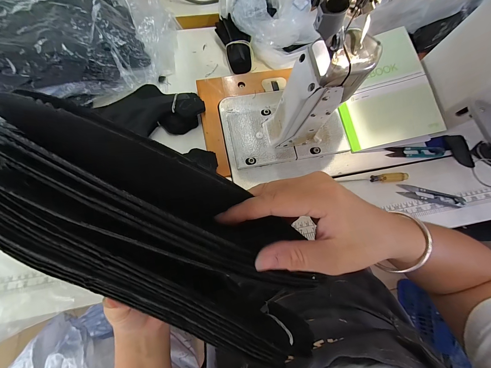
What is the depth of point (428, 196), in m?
0.36
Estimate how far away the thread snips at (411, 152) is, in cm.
38.8
